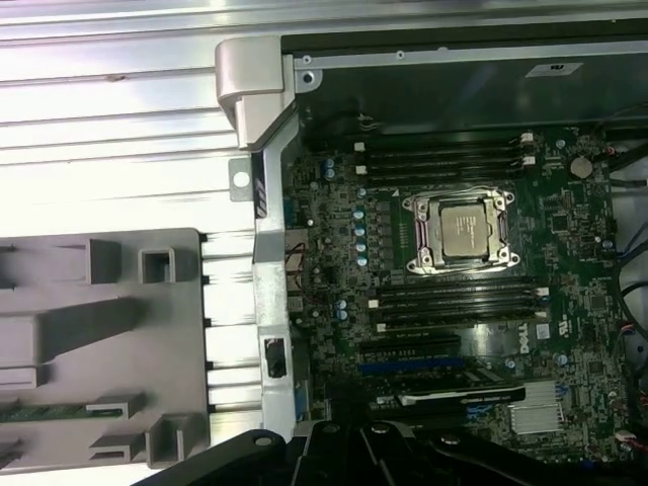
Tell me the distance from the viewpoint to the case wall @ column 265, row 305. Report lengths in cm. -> 20.5 cm
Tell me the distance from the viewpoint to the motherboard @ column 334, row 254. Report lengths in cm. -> 35.8 cm
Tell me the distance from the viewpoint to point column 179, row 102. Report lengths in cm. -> 37.9 cm
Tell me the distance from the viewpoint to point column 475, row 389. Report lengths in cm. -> 28.6 cm
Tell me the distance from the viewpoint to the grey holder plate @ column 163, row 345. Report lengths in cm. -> 36.4 cm
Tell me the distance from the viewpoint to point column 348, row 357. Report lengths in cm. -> 35.5 cm
